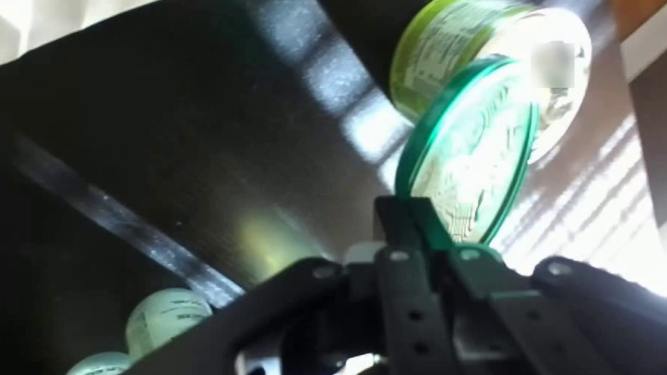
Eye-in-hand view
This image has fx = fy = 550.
> What depth would a depth sensor at the camera report for the tin @ (455, 42)? In cm, please.
Close to 27.0 cm.
> Please tell me the depth of the spot at pixel (120, 43) as seen from the camera. In cm, please.
The spot at pixel (120, 43) sits about 23.5 cm away.
> The spot at pixel (551, 353): more than 20 cm from the lens or not? Return a boolean.
false
> Which of the spot at pixel (446, 295) and the spot at pixel (187, 106) is at the greater distance from the camera?
The spot at pixel (187, 106) is deeper.
